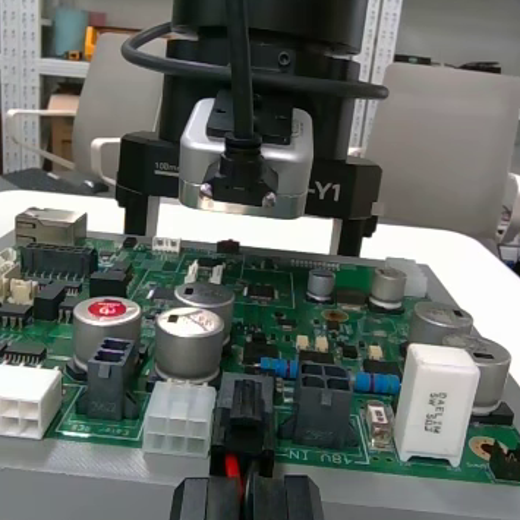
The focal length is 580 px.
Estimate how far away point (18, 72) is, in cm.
229.9
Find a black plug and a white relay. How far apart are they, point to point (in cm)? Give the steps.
Black plug: pixel (245, 422), depth ≈ 12.3 cm
White relay: pixel (435, 400), depth ≈ 12.7 cm
Difference in the image plane ≈ 4.2 cm
Depth difference = 12.7 - 12.3 = 0.4 cm
Total distance = √(difference in the image plane² + depth difference²) = √(4.2² + 0.4²) = 4.2 cm
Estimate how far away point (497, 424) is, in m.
0.143
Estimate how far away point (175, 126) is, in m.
0.246
